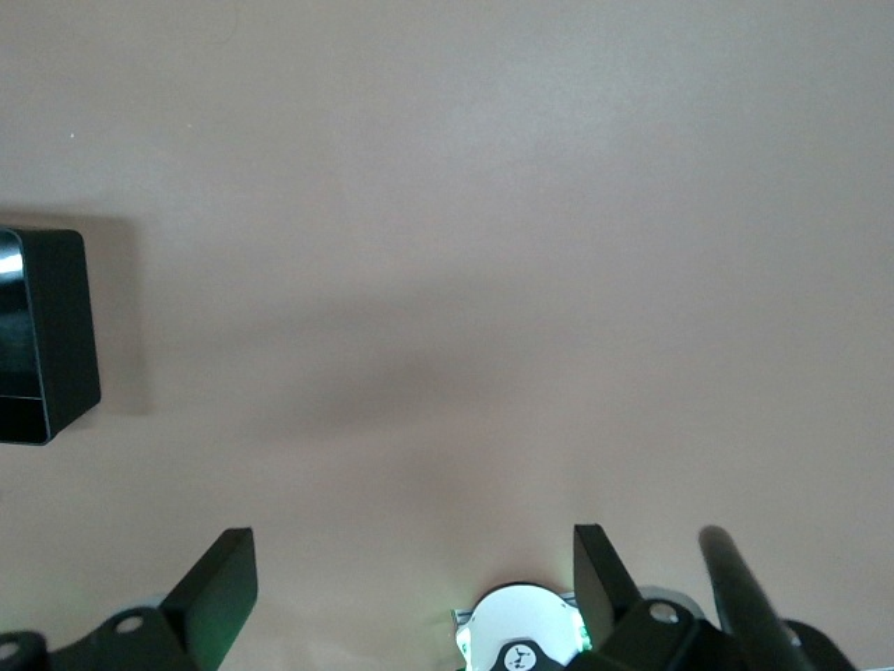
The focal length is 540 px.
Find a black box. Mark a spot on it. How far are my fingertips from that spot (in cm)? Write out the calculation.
Where the fingertips would meet: pixel (414, 534), depth: about 16.4 cm
Black box: pixel (48, 345), depth: about 58.7 cm
Forward = object depth - fingertip depth = 58.7 - 16.4 = 42.3 cm
Right of the fingertips: about -43.0 cm
Down from the fingertips: about -5.1 cm
Distance = sqrt(forward^2 + right^2 + down^2) = sqrt(42.3^2 + (-43.0)^2 + (-5.1)^2) = 60.5 cm
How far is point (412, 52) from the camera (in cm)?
56.6
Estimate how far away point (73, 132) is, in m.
0.607
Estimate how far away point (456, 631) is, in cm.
76.5
